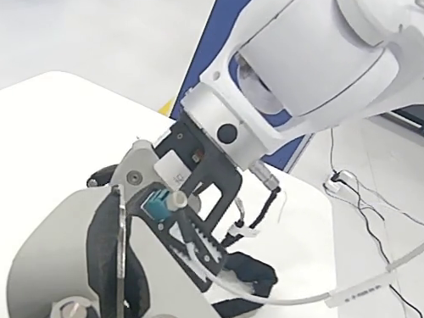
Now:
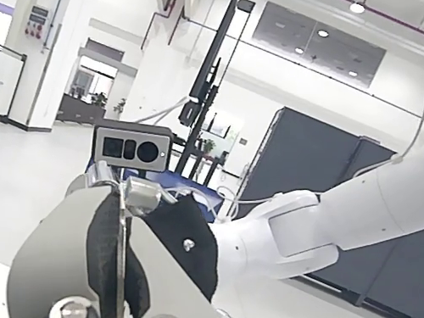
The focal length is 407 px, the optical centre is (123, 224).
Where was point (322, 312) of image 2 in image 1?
out of view
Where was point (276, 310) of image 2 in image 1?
[410, 178]
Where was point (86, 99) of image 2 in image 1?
out of view
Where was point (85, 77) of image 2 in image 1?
out of view
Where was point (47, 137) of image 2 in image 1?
out of view
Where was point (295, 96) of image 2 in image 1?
out of view
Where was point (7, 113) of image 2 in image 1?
out of view
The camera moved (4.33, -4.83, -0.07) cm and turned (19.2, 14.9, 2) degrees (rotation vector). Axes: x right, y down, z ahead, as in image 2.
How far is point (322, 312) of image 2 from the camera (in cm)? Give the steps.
In image 1: out of view, so can't triangulate
Depth ≈ 351.0 cm
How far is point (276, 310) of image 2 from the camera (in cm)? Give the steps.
In image 1: (410, 178)
Lens distortion: too large to triangulate
Depth ≈ 311.4 cm
